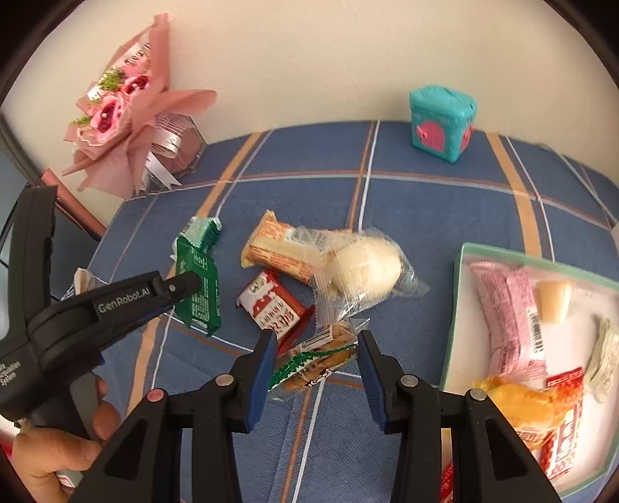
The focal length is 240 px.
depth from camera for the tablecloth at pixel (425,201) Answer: 23.1cm
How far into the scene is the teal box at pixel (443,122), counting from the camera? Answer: 20.8cm
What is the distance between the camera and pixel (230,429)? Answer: 6.1cm
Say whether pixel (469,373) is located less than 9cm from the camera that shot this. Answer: no
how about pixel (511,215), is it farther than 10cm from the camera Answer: yes
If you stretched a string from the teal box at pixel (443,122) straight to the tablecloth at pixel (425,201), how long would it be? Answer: 10.7cm
